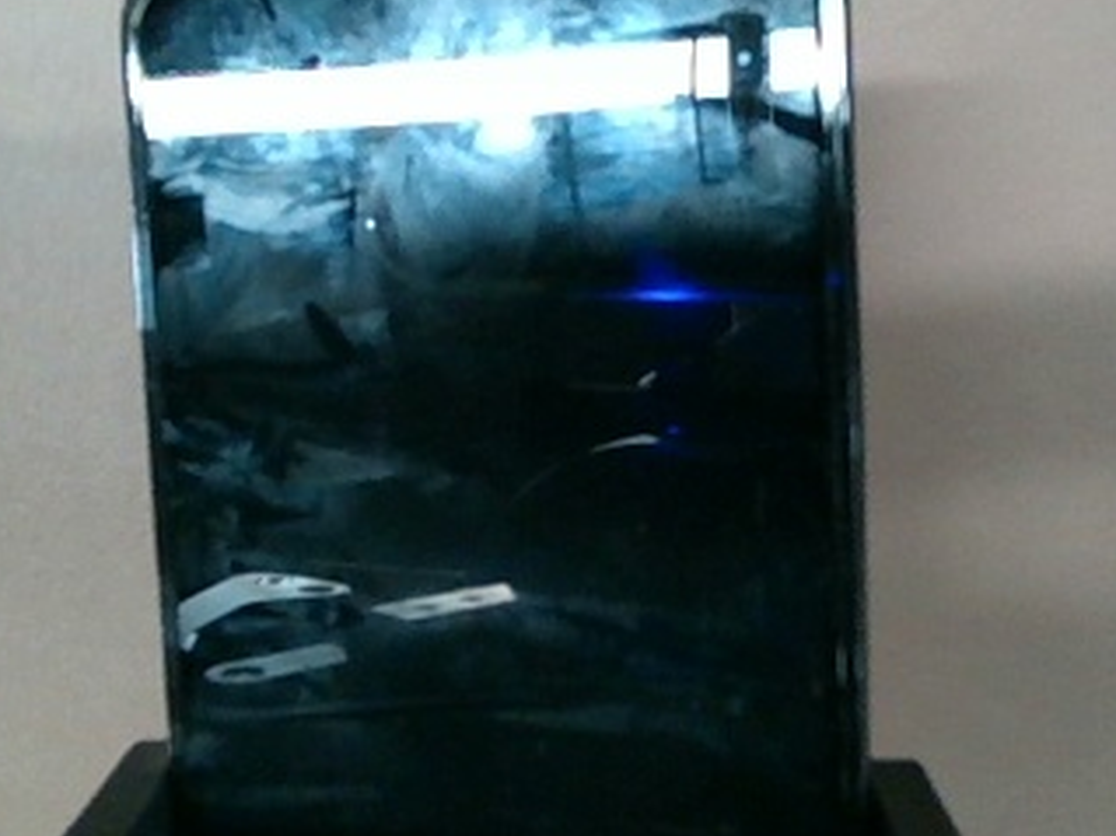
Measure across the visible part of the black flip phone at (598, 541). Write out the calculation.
True span: about 7.2 cm
Edges: (162, 564), (858, 528)
Span in the image = sqrt((858 - 162)^2 + (564 - 528)^2) = 697 px
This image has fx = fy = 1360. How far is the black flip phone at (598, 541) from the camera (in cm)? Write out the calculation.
Depth = focal length * true span / span in the image = 1360 * 7.2 / 697 = 14.0 cm
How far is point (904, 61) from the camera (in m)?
0.219
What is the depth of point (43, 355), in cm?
22.5
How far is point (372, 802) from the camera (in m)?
0.141
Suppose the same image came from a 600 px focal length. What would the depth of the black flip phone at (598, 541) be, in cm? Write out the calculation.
Depth = focal length * true span / span in the image = 600 * 7.2 / 697 = 6.2 cm
